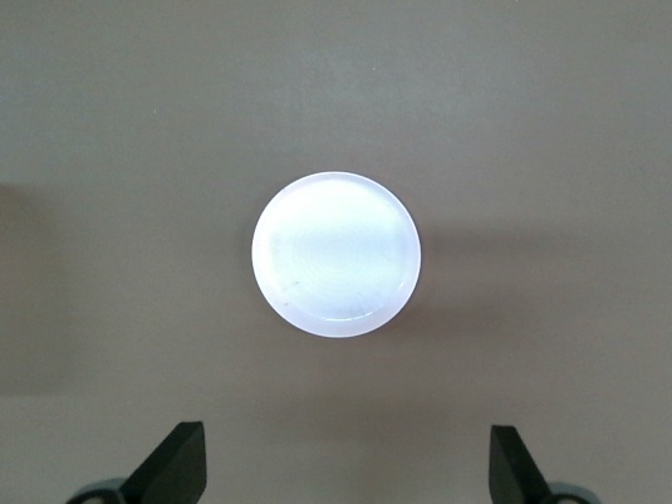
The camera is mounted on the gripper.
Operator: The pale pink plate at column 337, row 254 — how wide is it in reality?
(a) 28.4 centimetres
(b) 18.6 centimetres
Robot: b
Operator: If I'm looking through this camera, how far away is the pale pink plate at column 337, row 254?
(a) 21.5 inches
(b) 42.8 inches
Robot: a
